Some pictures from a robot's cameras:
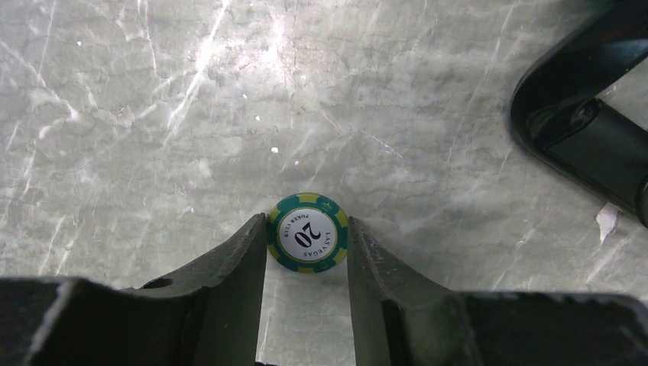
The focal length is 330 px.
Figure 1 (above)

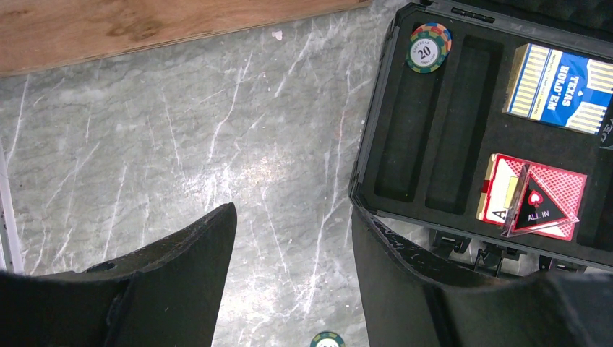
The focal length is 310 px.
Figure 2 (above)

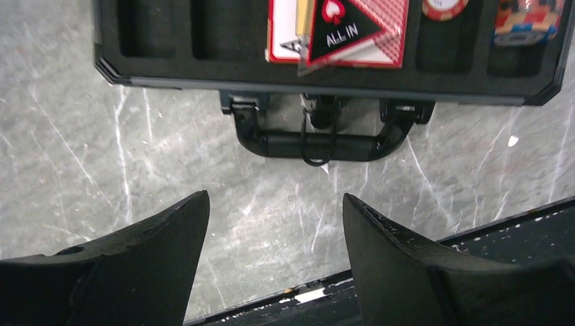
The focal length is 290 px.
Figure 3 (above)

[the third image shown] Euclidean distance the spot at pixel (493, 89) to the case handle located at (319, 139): 5.2 inches
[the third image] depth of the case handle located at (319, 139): 9.7 inches
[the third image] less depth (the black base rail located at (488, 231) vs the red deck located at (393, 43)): the red deck
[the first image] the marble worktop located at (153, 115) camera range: 5.8 inches
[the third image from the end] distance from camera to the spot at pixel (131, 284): 6.8 inches
